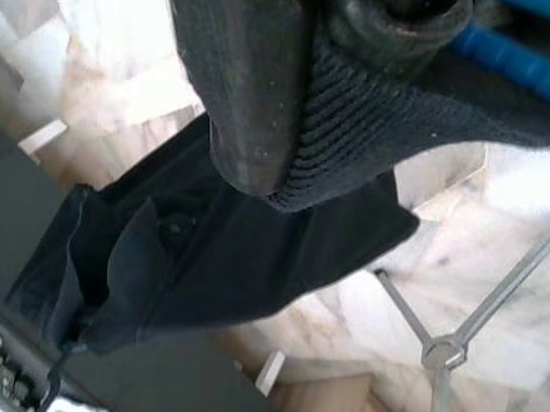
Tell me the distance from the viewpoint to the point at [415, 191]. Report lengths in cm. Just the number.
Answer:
98.5
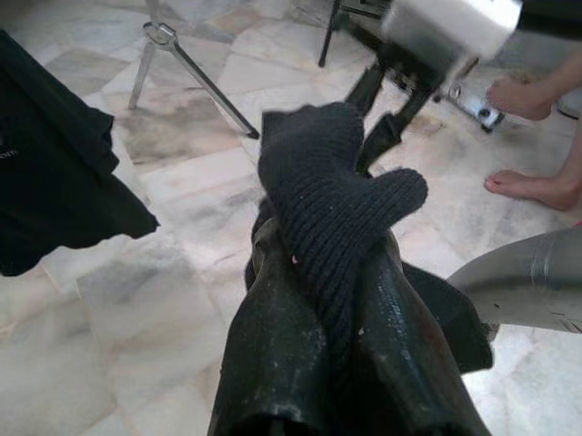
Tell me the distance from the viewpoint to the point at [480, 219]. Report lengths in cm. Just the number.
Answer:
95.3
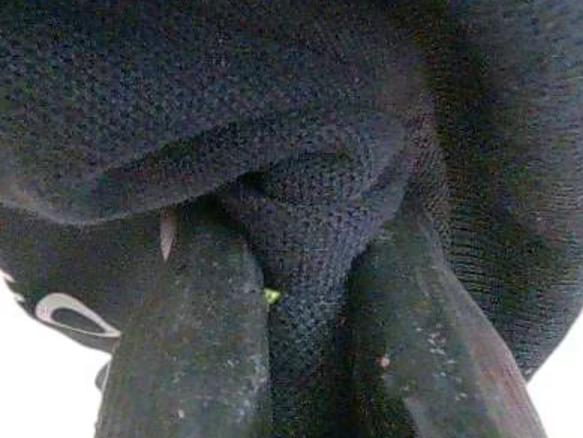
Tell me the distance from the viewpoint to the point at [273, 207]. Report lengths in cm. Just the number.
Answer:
6.7
